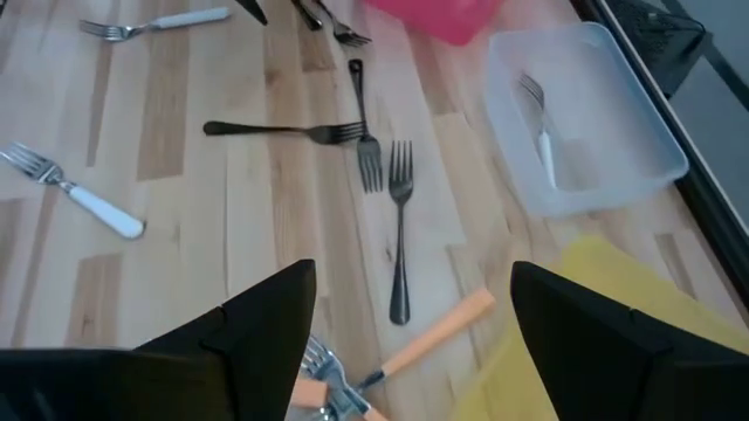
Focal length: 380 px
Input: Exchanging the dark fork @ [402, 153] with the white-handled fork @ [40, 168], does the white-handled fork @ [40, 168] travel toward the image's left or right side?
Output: right
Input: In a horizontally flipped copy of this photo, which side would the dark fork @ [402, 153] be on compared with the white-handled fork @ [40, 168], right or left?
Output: left
